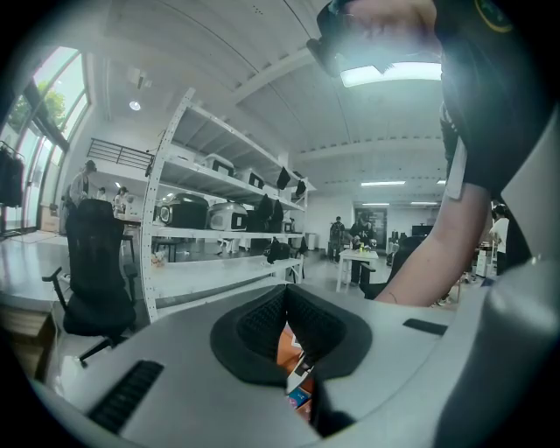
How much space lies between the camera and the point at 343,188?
4.761m

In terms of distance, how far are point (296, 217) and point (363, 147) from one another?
13.479ft

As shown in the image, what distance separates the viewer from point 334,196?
17.061ft

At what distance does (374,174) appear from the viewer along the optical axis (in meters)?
3.296

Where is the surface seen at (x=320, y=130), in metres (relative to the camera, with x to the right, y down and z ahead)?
(0.693, -1.658, 2.059)

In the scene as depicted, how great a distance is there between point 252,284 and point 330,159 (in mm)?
3099

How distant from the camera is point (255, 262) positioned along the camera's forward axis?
1.590m

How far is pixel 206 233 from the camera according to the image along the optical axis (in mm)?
809

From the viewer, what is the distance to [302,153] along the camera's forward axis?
9.435 ft

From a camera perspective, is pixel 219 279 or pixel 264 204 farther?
pixel 264 204

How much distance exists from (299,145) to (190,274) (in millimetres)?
2900

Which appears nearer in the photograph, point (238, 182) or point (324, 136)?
point (238, 182)

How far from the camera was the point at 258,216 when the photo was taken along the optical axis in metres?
1.271

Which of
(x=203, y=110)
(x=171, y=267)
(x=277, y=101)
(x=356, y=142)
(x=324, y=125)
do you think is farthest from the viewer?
(x=356, y=142)

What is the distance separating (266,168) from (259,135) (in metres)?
0.912

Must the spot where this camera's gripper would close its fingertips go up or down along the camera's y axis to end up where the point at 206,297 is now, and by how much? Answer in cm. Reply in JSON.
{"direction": "down", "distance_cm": 82.8}

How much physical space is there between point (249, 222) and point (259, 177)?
499 millimetres

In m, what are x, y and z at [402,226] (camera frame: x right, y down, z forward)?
(5.600, 0.180, 4.934)

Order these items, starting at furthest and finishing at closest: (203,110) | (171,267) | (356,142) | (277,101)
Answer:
(356,142) → (277,101) → (171,267) → (203,110)

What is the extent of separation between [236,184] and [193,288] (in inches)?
32.33

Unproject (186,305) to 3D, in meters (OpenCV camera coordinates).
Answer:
(-0.997, 0.874, 1.065)

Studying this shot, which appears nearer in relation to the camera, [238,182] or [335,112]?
[238,182]

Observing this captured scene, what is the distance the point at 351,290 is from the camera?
2.337m

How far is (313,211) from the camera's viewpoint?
5527 millimetres

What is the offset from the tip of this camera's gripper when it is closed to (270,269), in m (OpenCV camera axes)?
(-0.131, 0.458, 1.254)

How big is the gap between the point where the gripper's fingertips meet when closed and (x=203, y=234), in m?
0.857

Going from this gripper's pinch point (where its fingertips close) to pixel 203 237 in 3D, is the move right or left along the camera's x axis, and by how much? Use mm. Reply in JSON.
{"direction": "left", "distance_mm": 521}
